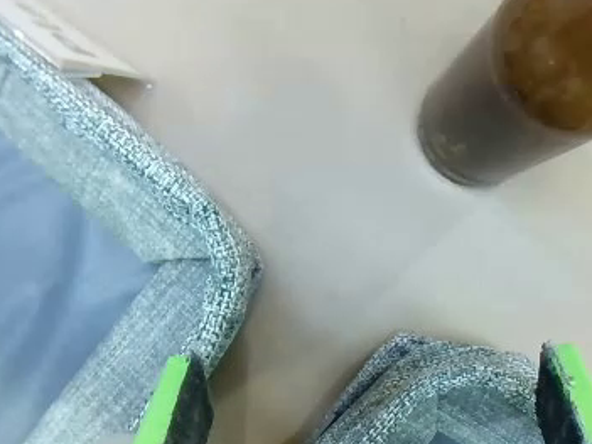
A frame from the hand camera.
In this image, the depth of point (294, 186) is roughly 26.0 centimeters.
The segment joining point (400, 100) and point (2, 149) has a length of 17.8 centimeters.
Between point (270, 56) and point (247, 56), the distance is 1.1 centimeters.
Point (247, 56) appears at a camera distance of 26.5 centimeters.
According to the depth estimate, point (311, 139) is 26.3 centimeters from the camera.
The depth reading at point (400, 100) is 26.6 centimeters.
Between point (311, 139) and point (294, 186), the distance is 2.2 centimeters.
